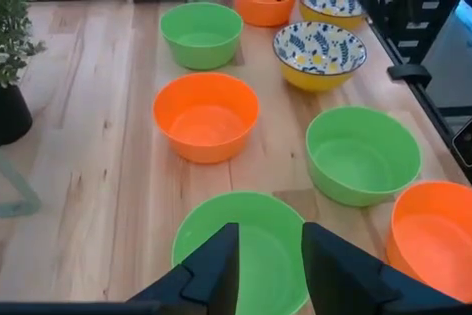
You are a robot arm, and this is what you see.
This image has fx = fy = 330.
Is the green mini bowl @ 364,153 less than 42 centimetres away from the gripper tips or not? True or false?
Answer: True
